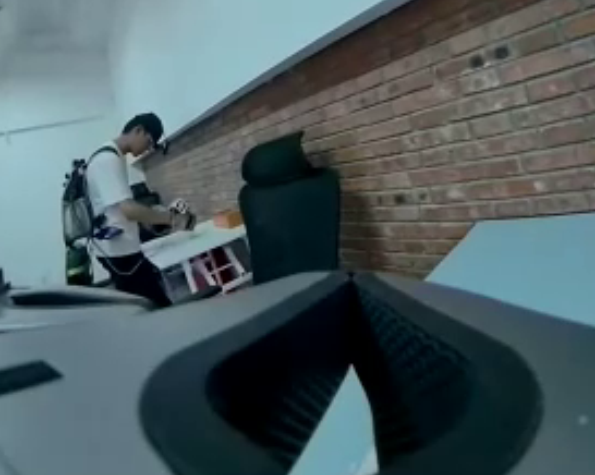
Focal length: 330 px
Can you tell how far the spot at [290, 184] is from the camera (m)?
1.221 m

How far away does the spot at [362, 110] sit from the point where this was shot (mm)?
1025 mm

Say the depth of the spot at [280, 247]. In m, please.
1.288 m

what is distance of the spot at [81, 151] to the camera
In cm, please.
380.9 cm

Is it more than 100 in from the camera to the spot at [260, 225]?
no

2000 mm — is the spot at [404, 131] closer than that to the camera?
yes

